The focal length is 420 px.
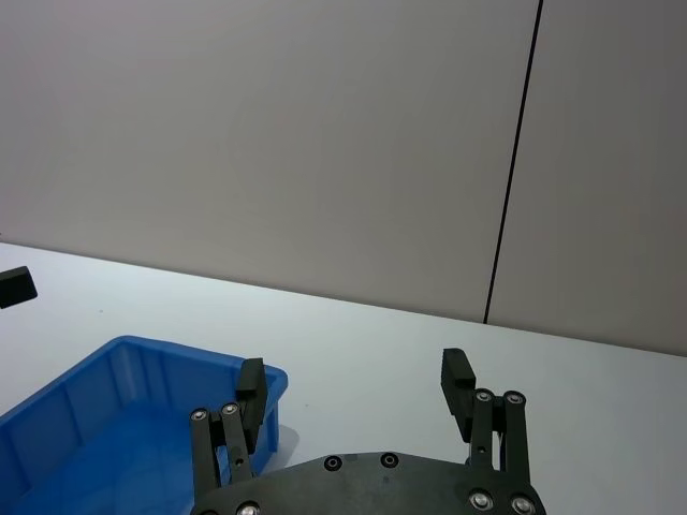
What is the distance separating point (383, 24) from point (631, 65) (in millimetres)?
261

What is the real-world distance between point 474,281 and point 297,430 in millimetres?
299

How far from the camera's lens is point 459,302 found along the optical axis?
573mm

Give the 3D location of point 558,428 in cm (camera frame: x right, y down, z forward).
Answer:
(20.8, 16.5, 40.3)

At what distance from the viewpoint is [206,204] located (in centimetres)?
63.9

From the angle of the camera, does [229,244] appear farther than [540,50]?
Yes

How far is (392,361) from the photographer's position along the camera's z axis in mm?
494

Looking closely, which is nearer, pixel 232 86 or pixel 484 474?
pixel 484 474

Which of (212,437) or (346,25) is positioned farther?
(346,25)

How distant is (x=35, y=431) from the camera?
32.2cm

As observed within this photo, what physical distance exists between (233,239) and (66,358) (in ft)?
0.875

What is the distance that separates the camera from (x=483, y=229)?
20.74 inches

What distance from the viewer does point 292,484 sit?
0.099 m

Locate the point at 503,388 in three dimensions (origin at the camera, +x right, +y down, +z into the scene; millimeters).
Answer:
(173, 141, 452)

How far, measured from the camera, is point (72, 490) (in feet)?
1.074

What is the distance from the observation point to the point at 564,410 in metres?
0.426

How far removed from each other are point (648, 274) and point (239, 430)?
52.6cm

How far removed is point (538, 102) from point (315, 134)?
266 mm

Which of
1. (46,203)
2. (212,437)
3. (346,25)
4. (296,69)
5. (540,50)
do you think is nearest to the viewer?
(212,437)

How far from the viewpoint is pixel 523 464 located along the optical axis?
0.396 ft

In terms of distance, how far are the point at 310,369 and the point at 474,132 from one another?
332 mm

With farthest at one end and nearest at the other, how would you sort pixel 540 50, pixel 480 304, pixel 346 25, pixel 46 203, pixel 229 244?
pixel 46 203
pixel 229 244
pixel 480 304
pixel 346 25
pixel 540 50

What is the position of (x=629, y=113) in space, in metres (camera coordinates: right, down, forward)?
(0.299, -0.151, 0.436)
